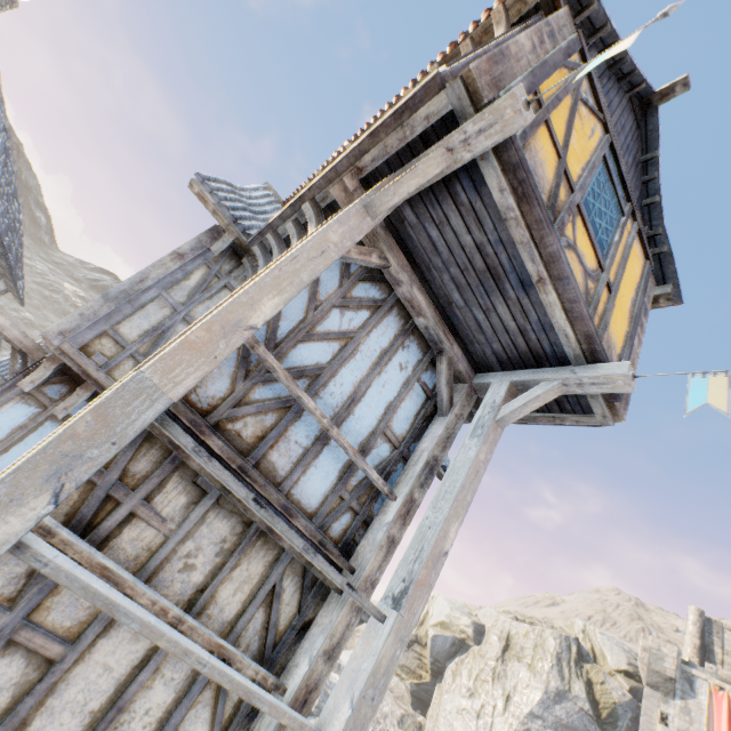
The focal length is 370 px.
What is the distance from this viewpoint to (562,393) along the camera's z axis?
163 inches

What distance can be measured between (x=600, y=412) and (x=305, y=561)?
3687 mm

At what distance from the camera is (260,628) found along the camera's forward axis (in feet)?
10.8

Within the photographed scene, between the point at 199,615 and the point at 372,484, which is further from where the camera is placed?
the point at 372,484

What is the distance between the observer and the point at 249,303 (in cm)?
246

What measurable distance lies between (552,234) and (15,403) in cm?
671

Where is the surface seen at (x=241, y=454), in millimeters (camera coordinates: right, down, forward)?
(-1122, 802, 3311)

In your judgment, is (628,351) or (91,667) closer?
(91,667)

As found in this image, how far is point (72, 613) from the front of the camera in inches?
97.8

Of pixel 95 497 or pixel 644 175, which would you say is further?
pixel 644 175

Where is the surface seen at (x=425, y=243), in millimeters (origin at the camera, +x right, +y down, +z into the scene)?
(676, -1372, 4121)

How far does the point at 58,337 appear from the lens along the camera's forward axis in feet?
15.6

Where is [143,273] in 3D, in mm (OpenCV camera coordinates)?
(-3310, -1370, 5445)

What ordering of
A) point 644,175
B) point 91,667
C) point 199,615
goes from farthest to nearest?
point 644,175 > point 199,615 > point 91,667

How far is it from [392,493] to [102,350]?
4309 millimetres

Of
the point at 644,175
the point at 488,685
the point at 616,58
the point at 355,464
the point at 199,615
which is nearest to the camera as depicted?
the point at 199,615

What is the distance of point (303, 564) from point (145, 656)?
136 cm

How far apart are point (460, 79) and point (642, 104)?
6.11 m

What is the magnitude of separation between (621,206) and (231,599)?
21.3 feet

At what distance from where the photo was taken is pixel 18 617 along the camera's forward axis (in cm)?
229

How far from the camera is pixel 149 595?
2535 millimetres

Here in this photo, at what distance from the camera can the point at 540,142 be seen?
3514mm

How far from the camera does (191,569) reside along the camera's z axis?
117 inches
